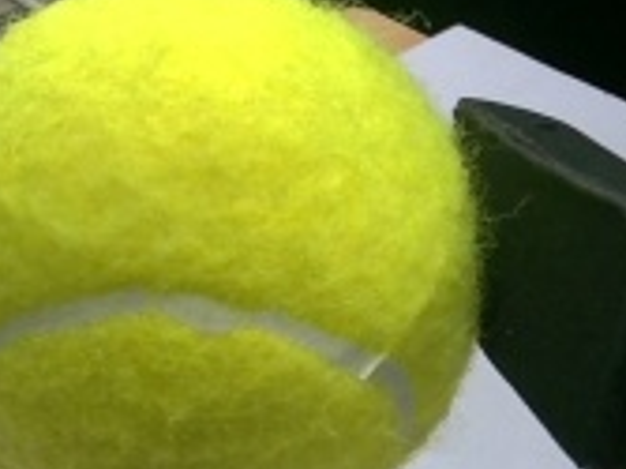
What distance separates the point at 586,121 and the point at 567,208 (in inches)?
21.26

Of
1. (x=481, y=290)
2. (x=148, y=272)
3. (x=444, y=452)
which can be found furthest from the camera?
(x=444, y=452)

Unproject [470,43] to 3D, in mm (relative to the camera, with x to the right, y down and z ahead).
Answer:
(117, -148, 671)

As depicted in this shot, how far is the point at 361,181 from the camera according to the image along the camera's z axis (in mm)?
89

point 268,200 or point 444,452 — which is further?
point 444,452

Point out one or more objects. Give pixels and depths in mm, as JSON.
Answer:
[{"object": "yellow tennis ball", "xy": [181, 264], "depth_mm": 81}]

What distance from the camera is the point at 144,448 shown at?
8.4cm

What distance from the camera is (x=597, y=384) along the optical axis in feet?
0.30

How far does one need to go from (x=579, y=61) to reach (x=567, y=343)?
4.610 feet

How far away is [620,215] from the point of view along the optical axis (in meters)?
0.09

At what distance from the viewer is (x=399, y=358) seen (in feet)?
0.30

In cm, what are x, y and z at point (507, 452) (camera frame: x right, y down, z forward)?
(8.3, 9.7, 39.1)

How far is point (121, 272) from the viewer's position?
0.08 m

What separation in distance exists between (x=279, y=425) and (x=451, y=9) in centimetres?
157.6

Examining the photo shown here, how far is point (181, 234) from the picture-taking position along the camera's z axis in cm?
8.1

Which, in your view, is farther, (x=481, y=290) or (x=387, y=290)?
(x=481, y=290)

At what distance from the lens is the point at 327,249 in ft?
0.28
